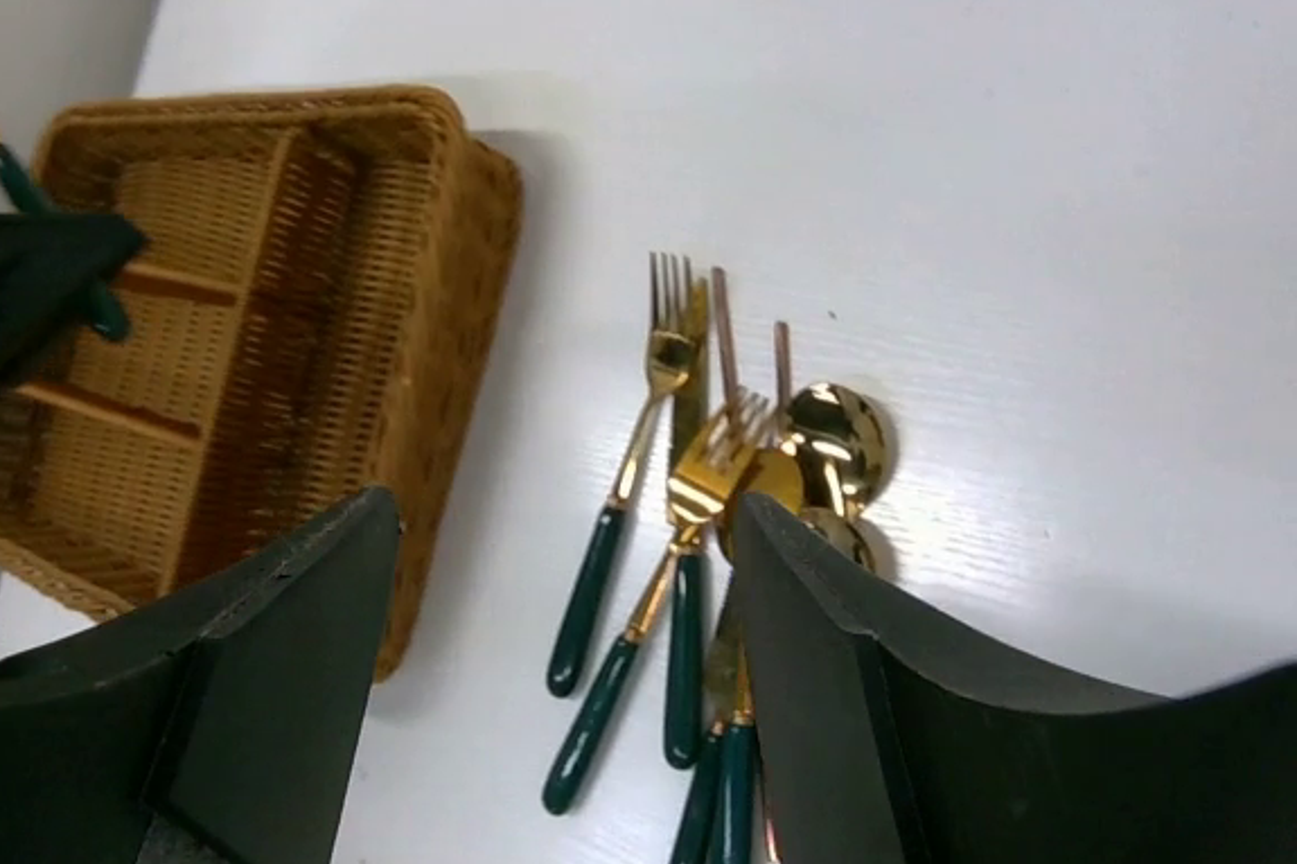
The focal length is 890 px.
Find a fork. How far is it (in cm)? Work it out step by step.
Position in the image: (673, 348)
Edges: (586, 659), (686, 258)
Apparent span = sqrt((686 - 586)^2 + (659 - 258)^2) = 413 px
True span: about 17.6 cm
Depth = focal length * true span / apparent span = 890 * 17.6 / 413 = 37.9 cm
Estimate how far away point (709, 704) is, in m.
0.340
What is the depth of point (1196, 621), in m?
0.265
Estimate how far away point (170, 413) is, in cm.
55.2
